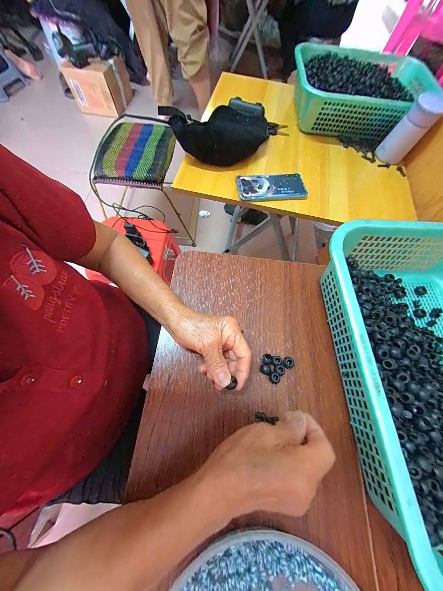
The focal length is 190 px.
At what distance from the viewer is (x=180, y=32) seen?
1.177 m

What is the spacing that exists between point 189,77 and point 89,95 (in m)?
0.955

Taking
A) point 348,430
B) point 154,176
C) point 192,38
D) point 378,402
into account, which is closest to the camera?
point 378,402

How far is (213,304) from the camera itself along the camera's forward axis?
0.321 m

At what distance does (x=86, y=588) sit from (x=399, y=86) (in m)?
1.260

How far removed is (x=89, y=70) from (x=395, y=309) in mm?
2419

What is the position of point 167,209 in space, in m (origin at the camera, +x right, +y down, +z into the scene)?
(-0.334, -0.531, 1.187)

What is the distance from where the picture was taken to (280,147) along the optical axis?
0.576 metres

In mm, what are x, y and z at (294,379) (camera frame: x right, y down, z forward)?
(111, 127, 291)

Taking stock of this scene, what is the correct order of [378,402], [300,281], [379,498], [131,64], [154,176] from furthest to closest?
[131,64]
[154,176]
[300,281]
[379,498]
[378,402]

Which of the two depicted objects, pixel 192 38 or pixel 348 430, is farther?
pixel 192 38

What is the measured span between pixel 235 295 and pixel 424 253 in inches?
12.87

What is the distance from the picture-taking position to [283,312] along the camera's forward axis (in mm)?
322

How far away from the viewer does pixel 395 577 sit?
0.214 m

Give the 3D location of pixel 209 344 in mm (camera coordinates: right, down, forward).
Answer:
(-15, 57, 225)

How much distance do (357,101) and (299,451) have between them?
797mm

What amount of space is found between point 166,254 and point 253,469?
65.0 cm

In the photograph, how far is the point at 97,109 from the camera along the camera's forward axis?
155.6 cm

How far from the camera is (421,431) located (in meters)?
0.229

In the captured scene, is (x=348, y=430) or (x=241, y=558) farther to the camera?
(x=348, y=430)

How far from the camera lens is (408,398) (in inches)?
9.27

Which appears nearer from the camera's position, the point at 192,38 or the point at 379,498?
the point at 379,498

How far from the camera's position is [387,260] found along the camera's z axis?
0.336 metres
